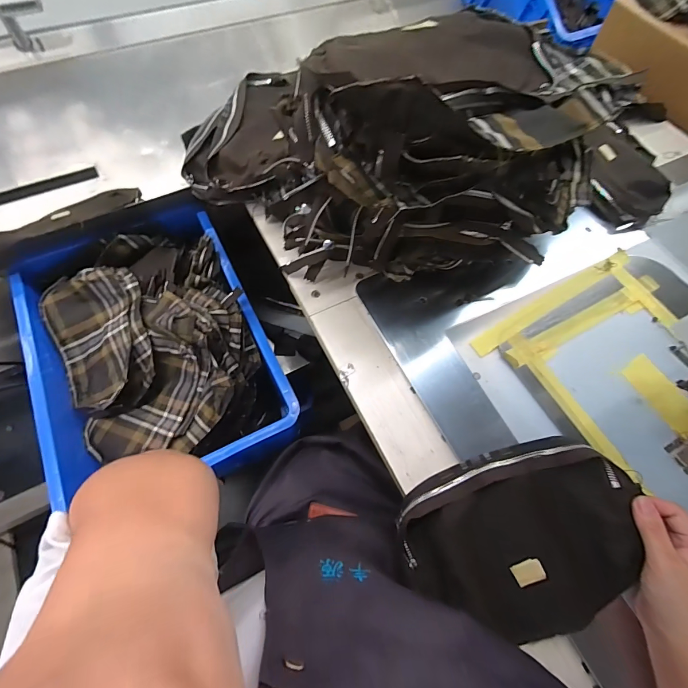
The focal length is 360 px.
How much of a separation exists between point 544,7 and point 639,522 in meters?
1.052

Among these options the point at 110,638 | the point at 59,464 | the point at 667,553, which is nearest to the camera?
the point at 110,638

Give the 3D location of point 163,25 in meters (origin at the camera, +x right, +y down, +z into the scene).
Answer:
(-0.398, -0.703, 0.789)

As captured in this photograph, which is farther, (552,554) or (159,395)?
(159,395)

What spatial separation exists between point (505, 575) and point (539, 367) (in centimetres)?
23.0

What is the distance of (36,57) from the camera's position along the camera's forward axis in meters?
0.725

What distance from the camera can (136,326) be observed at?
60.3cm

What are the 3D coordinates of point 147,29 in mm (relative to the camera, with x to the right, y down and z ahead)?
(-430, -689, 783)

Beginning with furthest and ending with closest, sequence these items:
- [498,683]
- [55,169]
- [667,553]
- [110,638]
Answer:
[55,169] > [667,553] > [498,683] > [110,638]

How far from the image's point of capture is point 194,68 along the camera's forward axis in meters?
0.798

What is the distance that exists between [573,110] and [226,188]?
1.381ft

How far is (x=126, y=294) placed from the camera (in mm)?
629

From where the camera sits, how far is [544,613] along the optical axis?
13.15 inches

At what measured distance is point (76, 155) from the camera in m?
0.712

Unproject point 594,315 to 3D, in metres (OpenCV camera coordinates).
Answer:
(0.336, -0.039, 0.480)

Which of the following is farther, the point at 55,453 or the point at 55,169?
the point at 55,169

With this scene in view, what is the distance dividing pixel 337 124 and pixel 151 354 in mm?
472

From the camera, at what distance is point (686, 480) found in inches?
15.60

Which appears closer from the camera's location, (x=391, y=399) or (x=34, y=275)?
(x=391, y=399)

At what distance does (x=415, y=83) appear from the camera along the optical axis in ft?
0.859

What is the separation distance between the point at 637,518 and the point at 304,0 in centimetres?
116.3

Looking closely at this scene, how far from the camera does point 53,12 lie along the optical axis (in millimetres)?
1027
